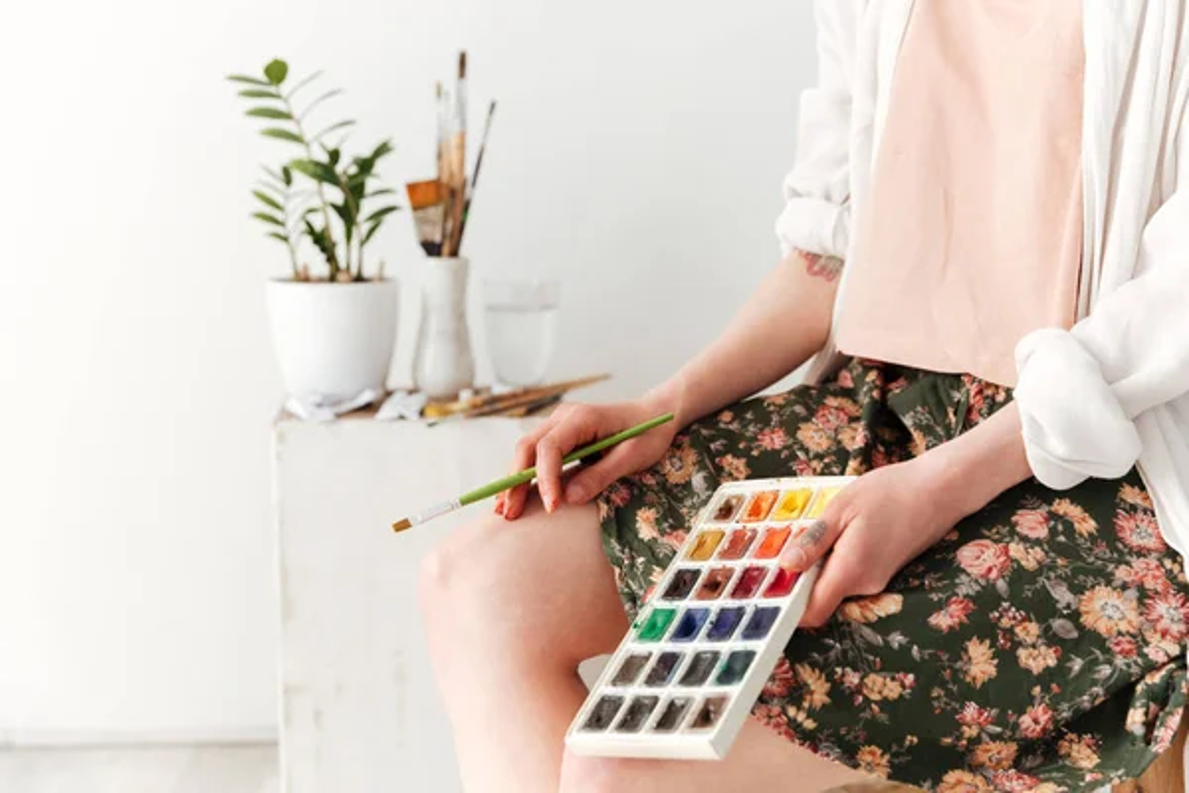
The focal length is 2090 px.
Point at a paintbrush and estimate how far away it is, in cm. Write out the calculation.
Location: (526, 474)
Endpoints: (393, 530), (672, 415)
Span in the image = √((672 − 393)² + (530 − 415)²) = 302 px
Actual span ≈ 19.7 cm
Distance from the camera = focal length × actual span / span in the image = 2090 × 19.7 / 302 = 136.3 cm
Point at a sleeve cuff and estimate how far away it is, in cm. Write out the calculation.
Location: (1071, 413)
Endpoints: (1033, 332), (1098, 476)
Span in the image = √((1098 − 1033)² + (476 − 332)²) = 158 px
Actual span ≈ 9.4 cm
Distance from the camera = focal length × actual span / span in the image = 2090 × 9.4 / 158 = 124.3 cm
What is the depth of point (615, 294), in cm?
200.3
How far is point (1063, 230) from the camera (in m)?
1.346
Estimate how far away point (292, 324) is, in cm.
176.3
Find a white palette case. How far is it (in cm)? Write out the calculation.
Location: (706, 629)
Endpoints: (625, 756), (805, 478)
Span in the image = √((805 − 625)² + (756 − 478)²) = 331 px
Actual span ≈ 18.9 cm
Distance from the camera = focal length × actual span / span in the image = 2090 × 18.9 / 331 = 119.3 cm
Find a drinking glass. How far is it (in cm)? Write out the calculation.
Location: (522, 328)
Endpoints: (520, 385), (522, 278)
Span in the image = √((522 − 520)² + (385 − 278)²) = 107 px
Actual span ≈ 9.2 cm
Distance from the camera = focal length × actual span / span in the image = 2090 × 9.2 / 107 = 179.7 cm
